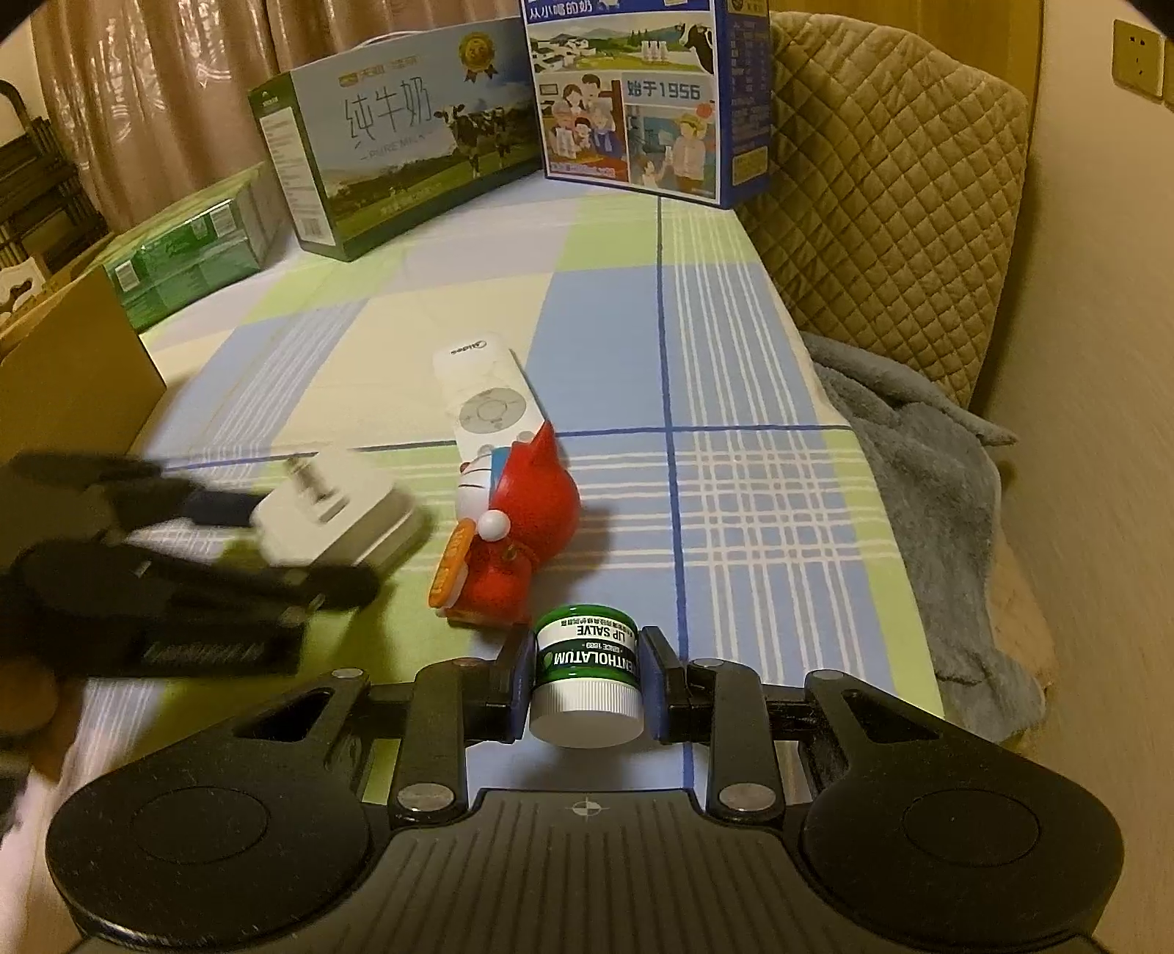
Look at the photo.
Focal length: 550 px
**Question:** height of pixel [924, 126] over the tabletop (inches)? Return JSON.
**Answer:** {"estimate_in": 4}

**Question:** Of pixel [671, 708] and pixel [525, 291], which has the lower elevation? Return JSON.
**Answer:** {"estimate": "pixel [525, 291]"}

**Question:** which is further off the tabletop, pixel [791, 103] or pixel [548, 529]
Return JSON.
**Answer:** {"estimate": "pixel [791, 103]"}

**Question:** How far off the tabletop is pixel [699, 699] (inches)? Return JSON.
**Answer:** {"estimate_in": 3}

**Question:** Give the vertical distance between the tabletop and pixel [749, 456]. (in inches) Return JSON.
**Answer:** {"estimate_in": 0}

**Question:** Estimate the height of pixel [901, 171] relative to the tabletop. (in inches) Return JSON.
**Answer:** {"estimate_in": 1}

